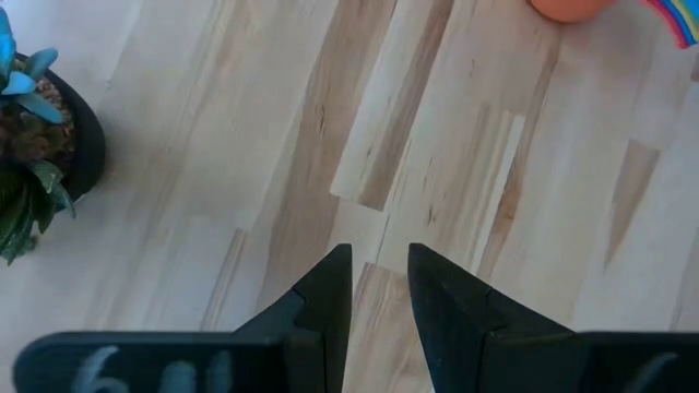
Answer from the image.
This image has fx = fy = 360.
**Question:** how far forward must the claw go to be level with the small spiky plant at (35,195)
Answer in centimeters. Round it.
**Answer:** ~7 centimeters

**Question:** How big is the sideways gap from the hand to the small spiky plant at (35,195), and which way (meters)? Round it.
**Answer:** 0.17 meters left

